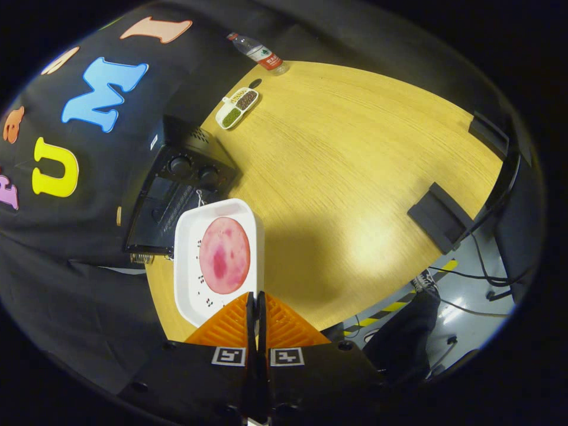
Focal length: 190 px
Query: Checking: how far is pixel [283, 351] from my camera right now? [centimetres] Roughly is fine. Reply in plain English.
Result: 6 cm.
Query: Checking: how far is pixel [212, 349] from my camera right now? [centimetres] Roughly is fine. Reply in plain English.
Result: 6 cm.
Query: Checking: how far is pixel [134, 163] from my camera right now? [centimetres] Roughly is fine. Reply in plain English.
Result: 58 cm.
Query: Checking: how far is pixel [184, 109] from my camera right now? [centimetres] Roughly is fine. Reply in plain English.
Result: 57 cm.
